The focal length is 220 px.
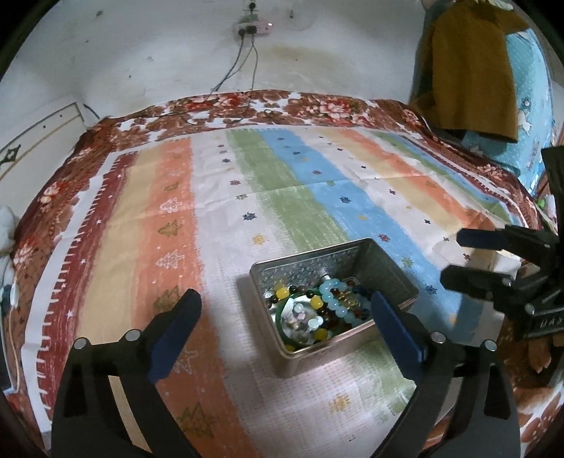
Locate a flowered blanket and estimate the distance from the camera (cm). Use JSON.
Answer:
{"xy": [317, 105], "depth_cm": 94.2}

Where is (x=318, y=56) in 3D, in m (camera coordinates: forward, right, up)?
(0.902, 0.186, 0.986)

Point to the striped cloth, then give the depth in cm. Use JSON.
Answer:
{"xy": [218, 196], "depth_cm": 38.9}

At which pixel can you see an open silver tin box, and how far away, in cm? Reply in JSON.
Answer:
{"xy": [385, 272], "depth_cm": 21.9}

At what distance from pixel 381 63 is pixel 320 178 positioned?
4.036 ft

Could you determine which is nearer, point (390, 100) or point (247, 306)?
point (247, 306)

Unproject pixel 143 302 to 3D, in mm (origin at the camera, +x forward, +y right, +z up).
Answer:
(209, -169, -84)

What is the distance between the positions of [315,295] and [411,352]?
16.7 cm

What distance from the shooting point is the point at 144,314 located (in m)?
0.20

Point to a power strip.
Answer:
(252, 29)

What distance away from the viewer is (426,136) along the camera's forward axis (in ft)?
3.16

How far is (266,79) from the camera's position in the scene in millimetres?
936

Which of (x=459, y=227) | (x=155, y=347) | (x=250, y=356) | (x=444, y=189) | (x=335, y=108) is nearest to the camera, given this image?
(x=155, y=347)

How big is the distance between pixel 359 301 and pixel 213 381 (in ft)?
0.59

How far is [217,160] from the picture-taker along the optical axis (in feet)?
1.65

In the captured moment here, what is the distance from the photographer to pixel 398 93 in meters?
1.15

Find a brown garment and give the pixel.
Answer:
[473,70]

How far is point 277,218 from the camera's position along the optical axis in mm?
353

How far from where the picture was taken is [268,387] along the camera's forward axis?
16.2 centimetres

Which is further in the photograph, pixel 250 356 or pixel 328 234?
pixel 328 234

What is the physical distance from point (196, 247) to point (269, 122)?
2.201 feet

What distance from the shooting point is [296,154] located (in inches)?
22.01
